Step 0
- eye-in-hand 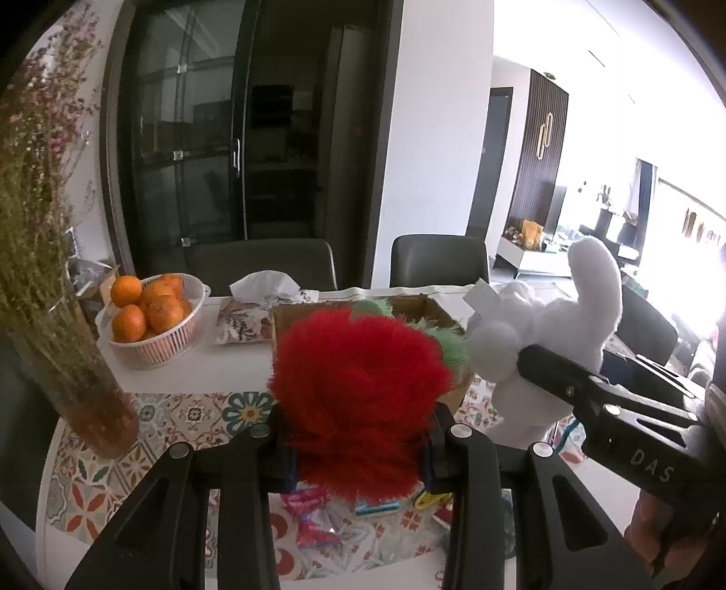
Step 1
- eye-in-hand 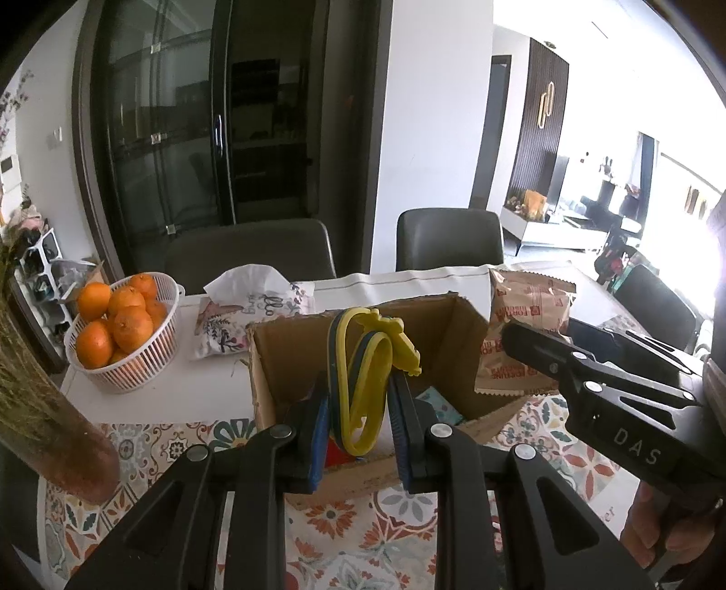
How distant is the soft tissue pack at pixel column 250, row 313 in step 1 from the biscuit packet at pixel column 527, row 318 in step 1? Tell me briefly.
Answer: Roughly 37.1 cm.
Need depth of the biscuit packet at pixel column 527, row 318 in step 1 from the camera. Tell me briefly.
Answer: 13.1 cm from the camera.
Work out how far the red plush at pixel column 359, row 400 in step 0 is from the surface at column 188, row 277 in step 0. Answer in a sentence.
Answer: It's about 61.8 cm.
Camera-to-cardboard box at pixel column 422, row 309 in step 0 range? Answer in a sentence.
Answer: I'd say 41.9 cm.
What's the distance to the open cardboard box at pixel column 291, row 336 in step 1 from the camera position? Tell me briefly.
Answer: 26.7 cm from the camera.
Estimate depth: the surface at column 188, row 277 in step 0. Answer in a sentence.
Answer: I'd estimate 54.8 cm.
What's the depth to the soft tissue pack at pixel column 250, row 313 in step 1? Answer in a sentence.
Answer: I'd say 39.9 cm.
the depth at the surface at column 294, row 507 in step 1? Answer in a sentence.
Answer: Its depth is about 24.2 cm.
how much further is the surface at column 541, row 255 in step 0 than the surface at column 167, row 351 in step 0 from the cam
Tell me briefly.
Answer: 198.6 cm more distance.
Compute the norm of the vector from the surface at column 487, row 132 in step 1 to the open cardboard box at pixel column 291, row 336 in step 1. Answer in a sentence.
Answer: It comes to 324.7 cm.
